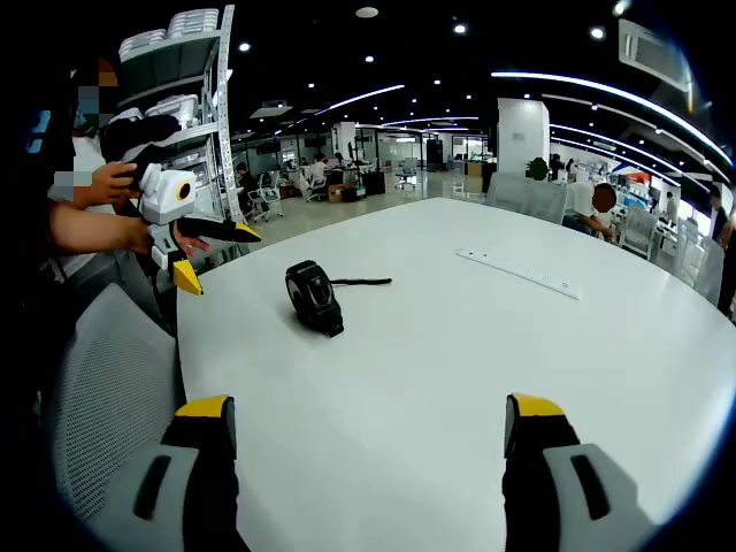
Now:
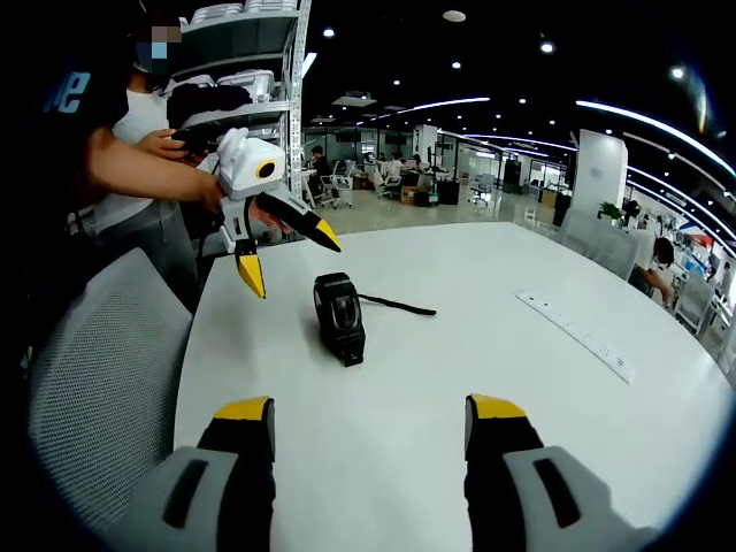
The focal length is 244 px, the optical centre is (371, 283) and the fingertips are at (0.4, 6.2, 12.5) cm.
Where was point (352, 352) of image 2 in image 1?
[333, 323]
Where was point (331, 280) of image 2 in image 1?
[301, 267]
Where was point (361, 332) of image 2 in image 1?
[336, 305]
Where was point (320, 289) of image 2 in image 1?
[293, 277]
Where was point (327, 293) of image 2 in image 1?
[301, 278]
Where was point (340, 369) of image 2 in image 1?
[326, 341]
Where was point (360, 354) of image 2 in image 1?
[340, 324]
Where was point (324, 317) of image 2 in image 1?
[302, 301]
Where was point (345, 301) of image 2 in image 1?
[319, 280]
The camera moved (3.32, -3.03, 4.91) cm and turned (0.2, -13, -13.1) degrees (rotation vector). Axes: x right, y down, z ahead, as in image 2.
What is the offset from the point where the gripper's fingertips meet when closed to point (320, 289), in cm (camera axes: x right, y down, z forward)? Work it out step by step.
In image 1: (293, 277)
Lens distortion: small
Corrected for the turn = (293, 277) rotated by (-0.2, 13, 13.1) degrees = (353, 267)
Parallax in x = 353 - 320 = 33 px
Pixels from centre = 353 - 371 = -18 px
Depth = (focal length * move right - pixels from centre * move ahead) / parallax = (244 * 3.32 - (-18) * 4.91) / 33 = (810.08 - (-88.38)) / 33 = 898.46 / 33 = 27.2 cm
Right of the camera = (x - centre x) * depth / focal length = (320 - 371) * 27.2 / 244 = -5.7 cm
Down from the camera = (y - centre y) * depth / focal length = (289 - 283) * 27.2 / 244 = 0.7 cm
Offset = (right, down, depth) - fingertips = (-5.7, 0.7, 27.2) - (0.4, 6.2, 12.5) = (-6.1, -5.5, 14.7) cm
Would the fingertips close on that exact spot? no
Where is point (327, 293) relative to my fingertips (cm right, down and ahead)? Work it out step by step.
In image 1: (301, 278)
Lens distortion: small
Corrected for the turn = (301, 278) rotated by (-0.2, 13, 13.1) degrees = (360, 270)
Parallax in x = 360 - 327 = 33 px
Pixels from centre = 360 - 371 = -11 px
Depth = (focal length * move right - pixels from centre * move ahead) / parallax = (244 * 3.32 - (-11) * 4.91) / 33 = (810.08 - (-54.01)) / 33 = 864.09 / 33 = 26.2 cm
Right of the camera ~ -4.9 cm
Down from the camera ~ 1.1 cm
Offset = (right, down, depth) - fingertips = (-4.9, 1.1, 26.2) - (0.4, 6.2, 12.5) = (-5.3, -5.1, 13.7) cm
Would the fingertips close on that exact spot? no
